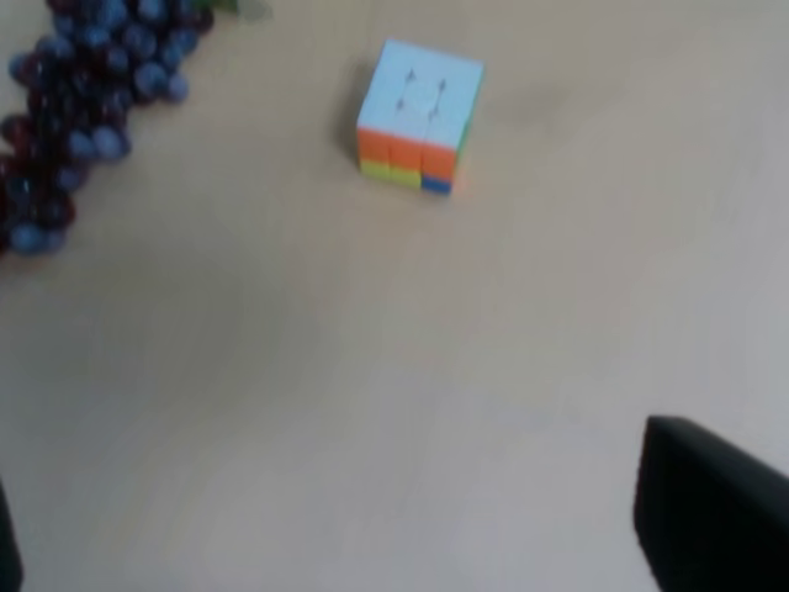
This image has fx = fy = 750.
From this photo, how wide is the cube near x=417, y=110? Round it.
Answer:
0.05 m
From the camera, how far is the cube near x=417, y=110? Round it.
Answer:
0.38 m
